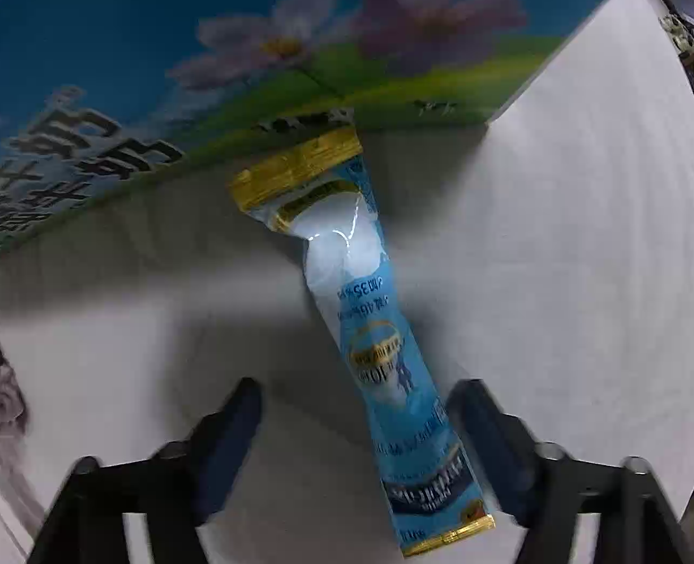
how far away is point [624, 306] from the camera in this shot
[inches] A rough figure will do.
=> Estimated at 4 inches.
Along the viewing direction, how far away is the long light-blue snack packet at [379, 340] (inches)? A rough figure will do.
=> The depth is 4 inches.
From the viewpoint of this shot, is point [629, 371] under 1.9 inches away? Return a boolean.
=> false
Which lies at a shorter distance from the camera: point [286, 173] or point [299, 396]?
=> Point [286, 173] is closer to the camera.
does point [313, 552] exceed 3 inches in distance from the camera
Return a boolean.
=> true
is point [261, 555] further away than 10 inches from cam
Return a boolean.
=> false
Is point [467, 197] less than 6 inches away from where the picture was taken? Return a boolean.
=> true
